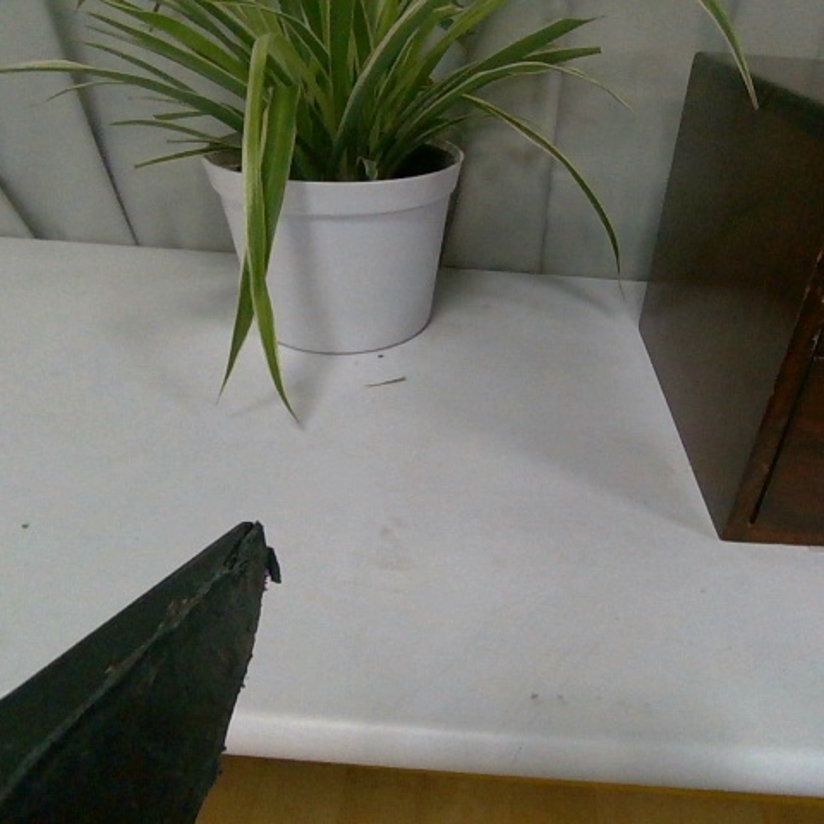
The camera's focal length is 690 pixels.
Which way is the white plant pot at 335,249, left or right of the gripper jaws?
Left, that's it.
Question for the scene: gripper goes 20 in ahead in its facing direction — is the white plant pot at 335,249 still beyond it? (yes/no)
No.
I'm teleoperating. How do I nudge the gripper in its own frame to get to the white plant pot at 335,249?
You'd move 4.1 in to the left, 2.4 in down and 14.6 in forward.
